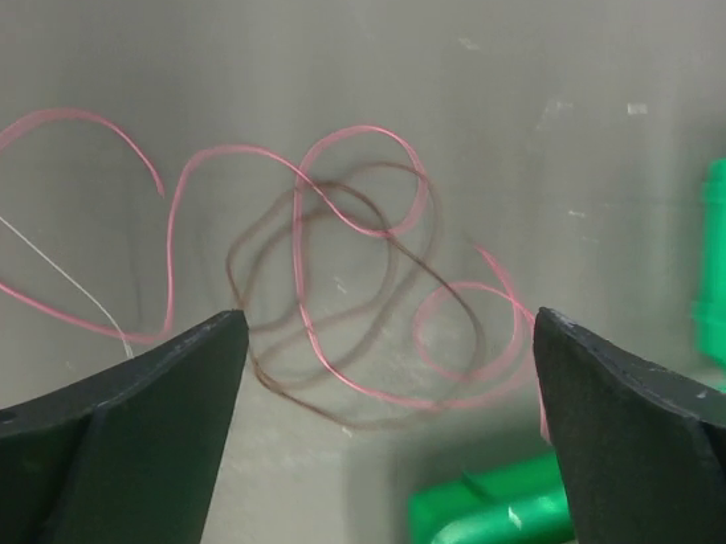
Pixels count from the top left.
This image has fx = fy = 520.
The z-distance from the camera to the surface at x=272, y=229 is 28.3 cm.
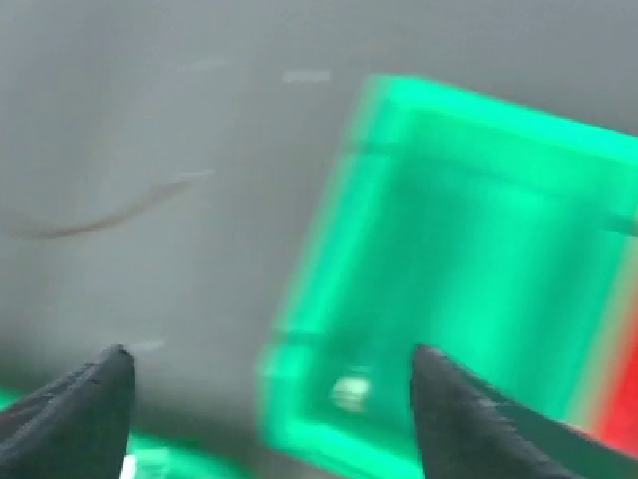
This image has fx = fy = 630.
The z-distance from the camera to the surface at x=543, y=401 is 30.5 cm.
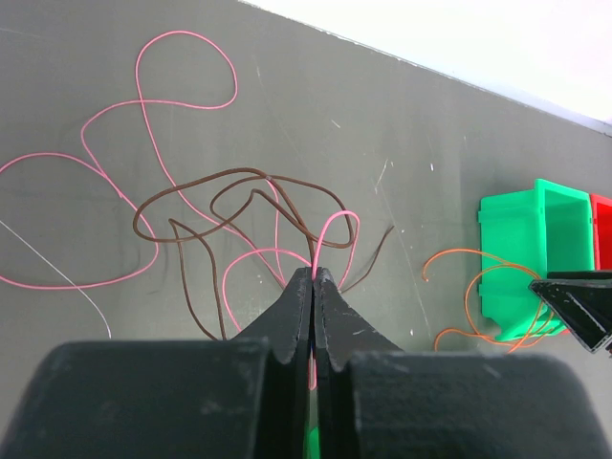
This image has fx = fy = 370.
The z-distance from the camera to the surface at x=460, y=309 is 43.5 cm.
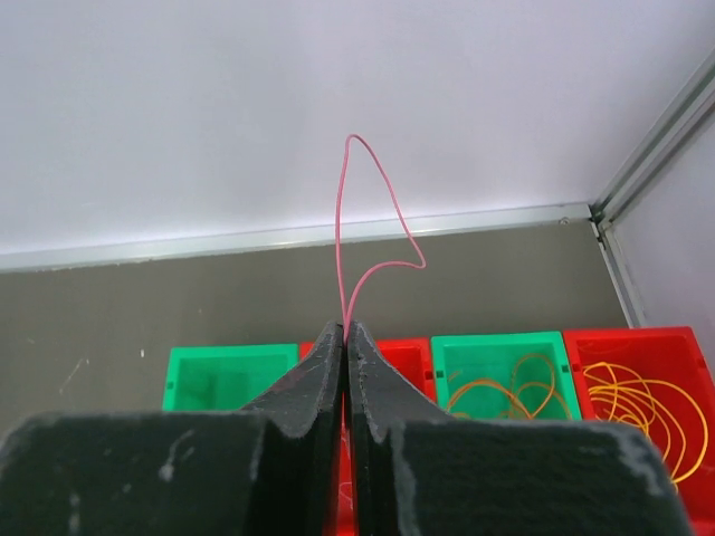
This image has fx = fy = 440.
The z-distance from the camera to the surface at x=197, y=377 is 43.6 cm.
